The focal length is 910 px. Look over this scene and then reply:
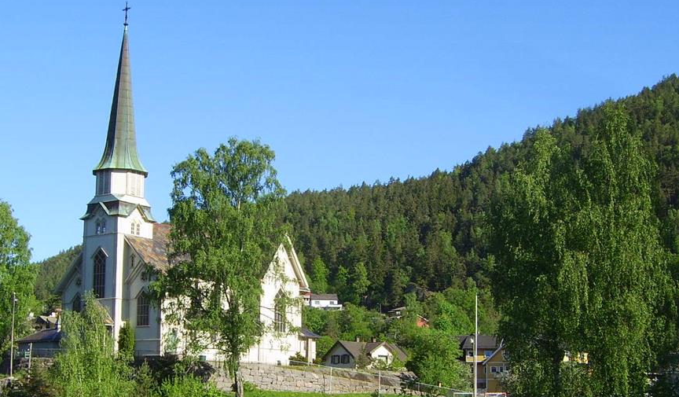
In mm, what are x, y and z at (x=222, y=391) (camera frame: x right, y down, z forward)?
(-7086, 11750, 54674)

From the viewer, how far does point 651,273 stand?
34563 millimetres

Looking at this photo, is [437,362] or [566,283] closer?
[566,283]

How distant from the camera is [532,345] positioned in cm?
3455

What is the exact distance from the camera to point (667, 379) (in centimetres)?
3457

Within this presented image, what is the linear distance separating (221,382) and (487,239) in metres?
24.8

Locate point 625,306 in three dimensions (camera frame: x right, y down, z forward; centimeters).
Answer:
(1025, 387, 3311)

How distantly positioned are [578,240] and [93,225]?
124 ft

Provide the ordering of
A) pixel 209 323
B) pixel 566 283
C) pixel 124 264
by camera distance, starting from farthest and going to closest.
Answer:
pixel 124 264, pixel 209 323, pixel 566 283

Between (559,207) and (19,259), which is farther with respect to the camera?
(19,259)

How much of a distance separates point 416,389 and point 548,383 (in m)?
28.3

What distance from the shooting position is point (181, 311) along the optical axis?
2159 inches

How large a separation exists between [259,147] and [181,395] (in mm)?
16088

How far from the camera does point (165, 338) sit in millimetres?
57693

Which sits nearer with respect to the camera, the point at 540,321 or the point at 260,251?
the point at 540,321

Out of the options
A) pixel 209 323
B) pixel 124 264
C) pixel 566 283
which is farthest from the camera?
pixel 124 264

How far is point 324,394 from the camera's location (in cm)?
5865

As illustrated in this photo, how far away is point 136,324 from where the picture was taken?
59.2m

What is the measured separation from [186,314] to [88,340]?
681 centimetres

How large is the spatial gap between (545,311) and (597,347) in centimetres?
222

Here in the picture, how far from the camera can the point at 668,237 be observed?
124 ft

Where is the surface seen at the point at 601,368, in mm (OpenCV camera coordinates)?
(9486, 6161, 33374)

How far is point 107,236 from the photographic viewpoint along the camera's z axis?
60.9 metres
